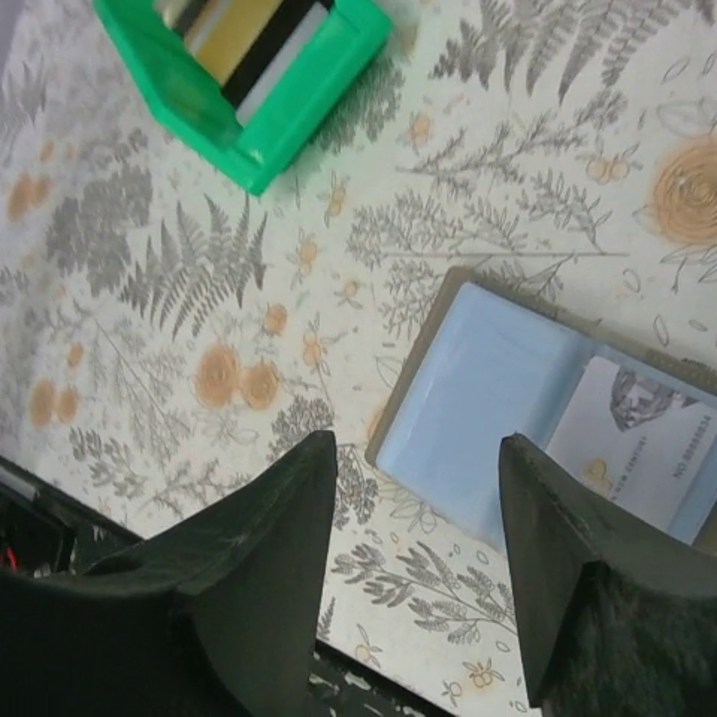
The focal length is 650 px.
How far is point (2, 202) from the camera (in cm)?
62.7
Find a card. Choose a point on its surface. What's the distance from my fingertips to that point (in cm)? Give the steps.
Where the fingertips would meet: pixel (416, 445), depth ≈ 14.9 cm
Card: pixel (635, 432), depth ≈ 24.2 cm
Ahead = object depth - fingertip depth = 24.2 - 14.9 = 9.3 cm
Right of the fingertips ≈ 8.2 cm
Down from the fingertips ≈ 0.7 cm
Straight-line distance = √(ahead² + right² + down²) = √(9.3² + 8.2² + 0.7²) = 12.4 cm
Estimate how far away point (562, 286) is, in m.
0.28
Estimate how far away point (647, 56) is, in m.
0.28
